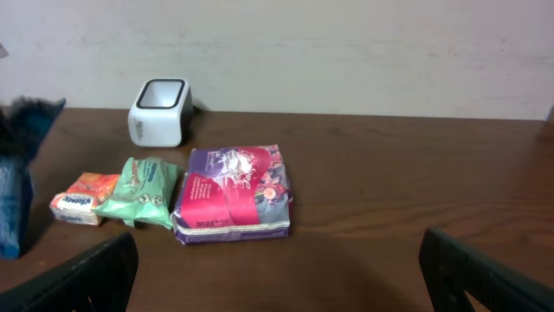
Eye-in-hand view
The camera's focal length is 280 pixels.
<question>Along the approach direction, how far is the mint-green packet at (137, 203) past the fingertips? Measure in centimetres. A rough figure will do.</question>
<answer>19 centimetres</answer>
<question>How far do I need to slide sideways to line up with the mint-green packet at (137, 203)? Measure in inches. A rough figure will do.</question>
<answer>left 6 inches</answer>
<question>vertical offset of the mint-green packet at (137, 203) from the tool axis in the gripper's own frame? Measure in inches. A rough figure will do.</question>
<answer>down 4 inches</answer>
